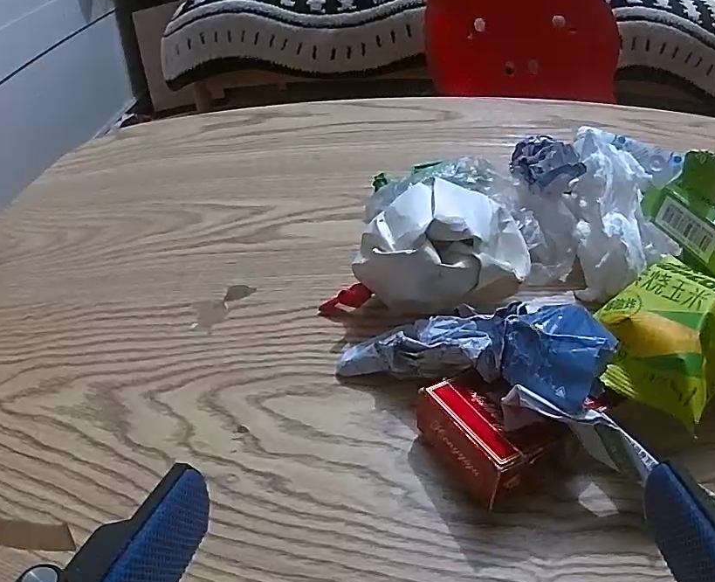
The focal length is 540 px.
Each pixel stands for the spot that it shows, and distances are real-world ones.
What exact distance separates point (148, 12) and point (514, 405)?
1.725 metres

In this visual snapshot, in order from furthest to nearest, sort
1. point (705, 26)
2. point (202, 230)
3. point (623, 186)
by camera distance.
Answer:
1. point (705, 26)
2. point (202, 230)
3. point (623, 186)

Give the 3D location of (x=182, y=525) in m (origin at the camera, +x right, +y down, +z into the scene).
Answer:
(-0.037, 0.048, 0.100)

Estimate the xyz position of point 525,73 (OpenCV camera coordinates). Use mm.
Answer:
(253, -342, 759)

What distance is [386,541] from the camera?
198 millimetres

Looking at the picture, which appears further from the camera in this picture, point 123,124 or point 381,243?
point 123,124

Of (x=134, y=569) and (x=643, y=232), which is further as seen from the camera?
(x=643, y=232)

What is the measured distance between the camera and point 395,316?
29.0cm

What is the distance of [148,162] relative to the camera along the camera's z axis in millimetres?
466

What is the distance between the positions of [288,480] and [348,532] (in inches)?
1.45

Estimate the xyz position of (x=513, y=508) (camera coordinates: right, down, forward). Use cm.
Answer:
(6.3, 9.0, 20.2)

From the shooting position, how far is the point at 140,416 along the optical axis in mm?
256

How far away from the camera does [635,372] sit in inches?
7.57

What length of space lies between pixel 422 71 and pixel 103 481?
0.958 meters

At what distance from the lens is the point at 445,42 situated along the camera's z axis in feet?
2.236

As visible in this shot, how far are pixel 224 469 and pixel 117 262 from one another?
0.196m

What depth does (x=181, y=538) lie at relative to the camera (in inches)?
3.85

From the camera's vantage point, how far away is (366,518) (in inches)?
8.12

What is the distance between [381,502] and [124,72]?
1728mm

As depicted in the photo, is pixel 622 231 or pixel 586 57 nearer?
pixel 622 231

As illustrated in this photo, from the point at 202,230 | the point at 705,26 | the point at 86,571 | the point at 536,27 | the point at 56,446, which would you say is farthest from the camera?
the point at 705,26

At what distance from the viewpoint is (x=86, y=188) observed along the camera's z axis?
1.471 feet

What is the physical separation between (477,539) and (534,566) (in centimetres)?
2.6
